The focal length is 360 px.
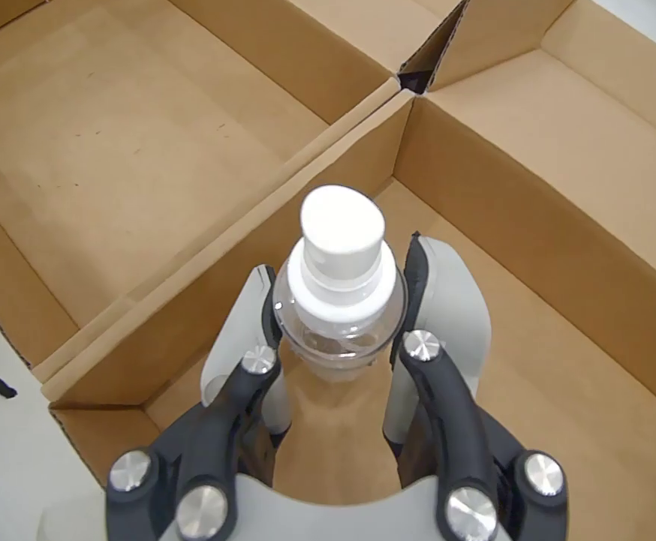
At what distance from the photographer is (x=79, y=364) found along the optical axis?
0.449 ft

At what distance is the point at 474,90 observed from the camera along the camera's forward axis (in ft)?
0.64

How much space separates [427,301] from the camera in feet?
0.33

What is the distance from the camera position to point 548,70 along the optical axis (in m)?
0.26

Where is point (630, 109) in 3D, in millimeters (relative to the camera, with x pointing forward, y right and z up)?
(263, 244, 131)

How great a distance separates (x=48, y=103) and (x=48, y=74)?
0.03m

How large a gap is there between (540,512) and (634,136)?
0.29 m

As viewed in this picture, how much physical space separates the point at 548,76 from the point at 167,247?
11.41 inches

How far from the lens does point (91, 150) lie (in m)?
0.24

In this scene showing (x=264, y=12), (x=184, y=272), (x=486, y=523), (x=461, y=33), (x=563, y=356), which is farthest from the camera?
(x=264, y=12)

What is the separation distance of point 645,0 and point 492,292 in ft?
6.47

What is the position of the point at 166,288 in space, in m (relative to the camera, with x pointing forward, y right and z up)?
(0.147, -0.065, -0.007)

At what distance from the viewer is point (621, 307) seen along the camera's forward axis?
17.3 cm

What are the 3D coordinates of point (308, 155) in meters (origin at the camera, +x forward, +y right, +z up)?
(0.167, -0.011, 0.054)

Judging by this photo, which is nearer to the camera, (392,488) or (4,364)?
(392,488)

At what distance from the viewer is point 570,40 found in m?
0.27

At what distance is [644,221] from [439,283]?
147 millimetres

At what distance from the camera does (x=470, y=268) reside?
21.7 centimetres

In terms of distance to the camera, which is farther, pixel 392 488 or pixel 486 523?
pixel 392 488

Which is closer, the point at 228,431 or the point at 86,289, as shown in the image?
the point at 228,431

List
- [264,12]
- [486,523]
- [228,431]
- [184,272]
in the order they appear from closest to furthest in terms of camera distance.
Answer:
1. [486,523]
2. [228,431]
3. [184,272]
4. [264,12]

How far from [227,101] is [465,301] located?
0.769ft

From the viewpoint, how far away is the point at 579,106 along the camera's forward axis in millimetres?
232
